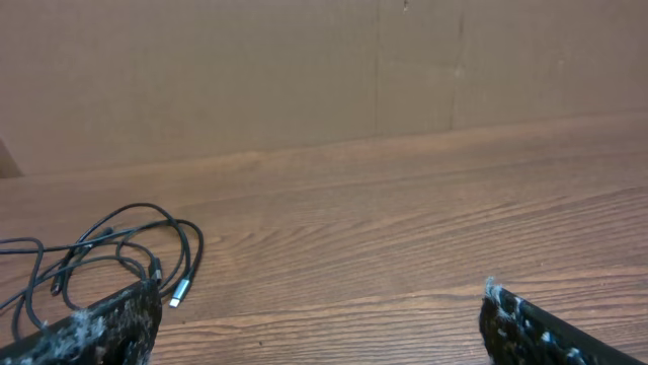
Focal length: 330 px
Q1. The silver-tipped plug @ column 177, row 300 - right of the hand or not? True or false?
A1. False.

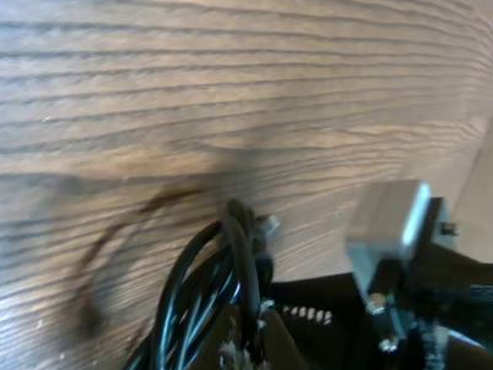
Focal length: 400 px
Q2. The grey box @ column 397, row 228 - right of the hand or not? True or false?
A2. True.

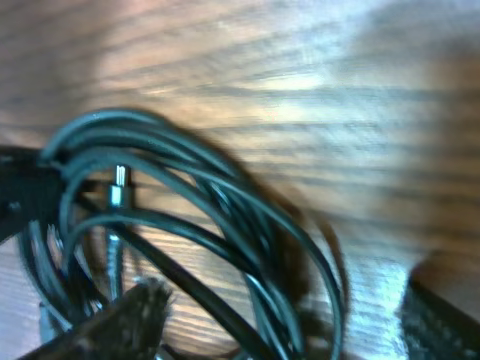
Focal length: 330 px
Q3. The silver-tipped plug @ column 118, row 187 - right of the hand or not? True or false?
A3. False.

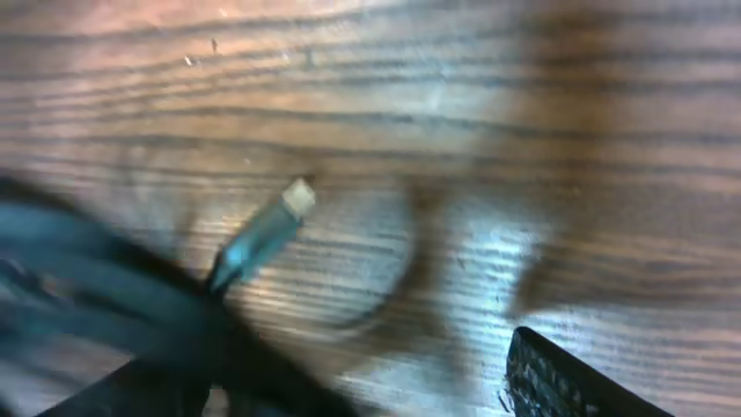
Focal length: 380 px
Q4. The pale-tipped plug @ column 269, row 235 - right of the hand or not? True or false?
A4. False.

